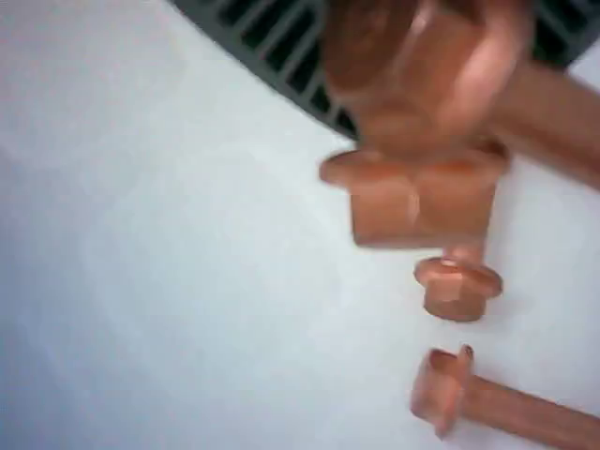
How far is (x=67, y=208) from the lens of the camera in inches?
10.20

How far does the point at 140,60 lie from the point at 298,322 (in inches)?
6.98

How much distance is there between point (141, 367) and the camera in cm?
29.8

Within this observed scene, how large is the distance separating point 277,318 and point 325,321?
0.03 meters

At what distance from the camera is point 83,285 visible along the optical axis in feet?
0.91

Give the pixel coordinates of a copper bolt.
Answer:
[422, 70]

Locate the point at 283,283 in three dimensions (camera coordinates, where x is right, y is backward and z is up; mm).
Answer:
(-10, -263, -36)

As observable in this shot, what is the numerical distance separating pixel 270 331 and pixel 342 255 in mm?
72

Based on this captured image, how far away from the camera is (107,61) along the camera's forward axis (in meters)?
0.23

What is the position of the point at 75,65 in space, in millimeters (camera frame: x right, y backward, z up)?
(-120, -228, 86)

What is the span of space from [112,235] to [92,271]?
3.1 cm

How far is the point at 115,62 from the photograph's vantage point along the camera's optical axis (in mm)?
225

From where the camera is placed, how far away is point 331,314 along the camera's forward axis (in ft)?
0.88

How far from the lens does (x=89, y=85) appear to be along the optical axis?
0.23 meters

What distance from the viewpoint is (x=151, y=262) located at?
26.7 centimetres
